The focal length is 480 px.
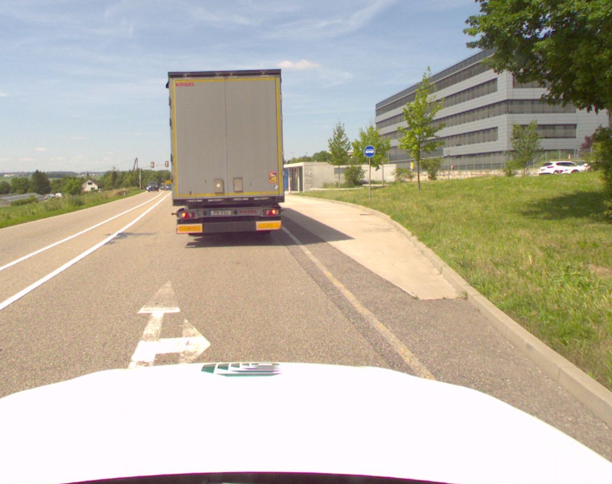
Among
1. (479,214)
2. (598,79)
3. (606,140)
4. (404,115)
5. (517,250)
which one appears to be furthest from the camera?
(404,115)

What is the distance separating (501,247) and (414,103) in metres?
19.8

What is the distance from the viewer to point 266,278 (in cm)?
744

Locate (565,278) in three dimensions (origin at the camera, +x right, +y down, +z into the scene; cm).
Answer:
(311, 39, 657)

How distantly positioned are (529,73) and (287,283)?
32.4 feet

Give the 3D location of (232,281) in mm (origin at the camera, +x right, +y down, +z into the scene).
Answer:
(-1165, 589, 7287)

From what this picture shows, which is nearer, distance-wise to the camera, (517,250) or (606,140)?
(517,250)

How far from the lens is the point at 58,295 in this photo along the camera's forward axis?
6.27m

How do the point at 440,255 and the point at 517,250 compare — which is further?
the point at 440,255

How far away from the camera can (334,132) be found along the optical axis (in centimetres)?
4317

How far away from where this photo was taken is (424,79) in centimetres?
2556

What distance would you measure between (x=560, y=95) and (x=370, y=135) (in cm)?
2456

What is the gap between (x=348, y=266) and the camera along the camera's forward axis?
852cm

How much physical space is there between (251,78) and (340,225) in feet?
21.5

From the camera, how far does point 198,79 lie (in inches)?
392

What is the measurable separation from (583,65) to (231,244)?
794 centimetres

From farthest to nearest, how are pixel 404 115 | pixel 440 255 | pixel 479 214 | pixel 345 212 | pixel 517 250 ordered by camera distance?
pixel 404 115 → pixel 345 212 → pixel 479 214 → pixel 440 255 → pixel 517 250

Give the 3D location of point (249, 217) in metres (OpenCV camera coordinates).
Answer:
(-1.44, -0.60, 11.60)

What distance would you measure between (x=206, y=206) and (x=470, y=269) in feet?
24.8

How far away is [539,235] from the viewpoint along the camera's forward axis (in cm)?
995

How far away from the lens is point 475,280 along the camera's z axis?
657cm

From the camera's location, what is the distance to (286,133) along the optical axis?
1043cm

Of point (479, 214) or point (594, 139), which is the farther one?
point (479, 214)
